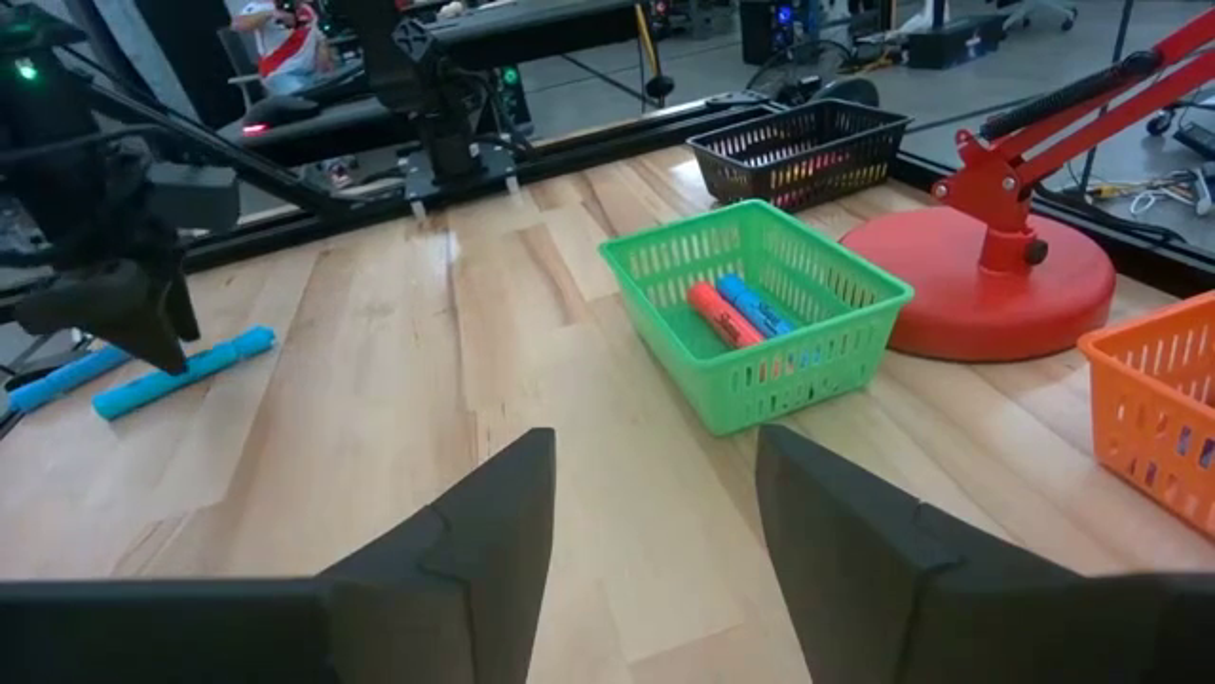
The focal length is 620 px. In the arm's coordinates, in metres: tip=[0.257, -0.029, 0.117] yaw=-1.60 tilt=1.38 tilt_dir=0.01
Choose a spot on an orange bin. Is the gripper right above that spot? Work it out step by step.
Orange bin: at (1149, 354)
Going straight down, the gripper lands: below the picture
Error right in the picture ≈ 0.195 m
Error up in the picture ≈ 0.124 m
Picture right, in the arm's axes = (cos(yaw), sin(yaw)) = (cos(-1.60), sin(-1.60)) = (-0.029, -1.000)
Picture up, in the arm's axes = (-sin(yaw), cos(yaw)) = (1.000, -0.029)
Move = error right × picture right + error up × picture up = 0.195 × (-0.029, -1.000) + 0.124 × (1.000, -0.029) = (0.118, -0.199) m
Goal = tip + move = (0.257, -0.029) + (0.118, -0.199) = (0.375, -0.228) m
Distance to move = √(0.118² + (-0.199)²) = 0.231 m
Lined up (within 0.02 m)? 0.231 ≥ 0.02, so no
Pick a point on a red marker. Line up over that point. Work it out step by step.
Red marker: at (735, 331)
Going straight down, the gripper lands: below the picture
Error right in the picture ≈ 0.045 m
Error up in the picture ≈ 0.217 m
Picture right, in the arm's axes = (cos(yaw), sin(yaw)) = (cos(-1.60), sin(-1.60)) = (-0.029, -1.000)
Picture up, in the arm's axes = (-sin(yaw), cos(yaw)) = (1.000, -0.029)
Move = error right × picture right + error up × picture up = 0.045 × (-0.029, -1.000) + 0.217 × (1.000, -0.029) = (0.216, -0.051) m
Goal = tip + move = (0.257, -0.029) + (0.216, -0.051) = (0.473, -0.080) m
Distance to move = √(0.216² + (-0.051)²) = 0.222 m
Lined up before the move (within 0.02 m)? 0.222 ≥ 0.02, so no
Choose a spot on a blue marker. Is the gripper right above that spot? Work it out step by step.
Blue marker: at (735, 293)
Going straight down, the gripper lands: below the picture
Error right in the picture ≈ 0.052 m
Error up in the picture ≈ 0.260 m
Picture right, in the arm's axes = (cos(yaw), sin(yaw)) = (cos(-1.60), sin(-1.60)) = (-0.029, -1.000)
Picture up, in the arm's axes = (-sin(yaw), cos(yaw)) = (1.000, -0.029)
Move = error right × picture right + error up × picture up = 0.052 × (-0.029, -1.000) + 0.260 × (1.000, -0.029) = (0.258, -0.060) m
Goal = tip + move = (0.257, -0.029) + (0.258, -0.060) = (0.515, -0.089) m
Distance to move = √(0.258² + (-0.060)²) = 0.265 m
Lined up (within 0.02 m)? 0.265 ≥ 0.02, so no
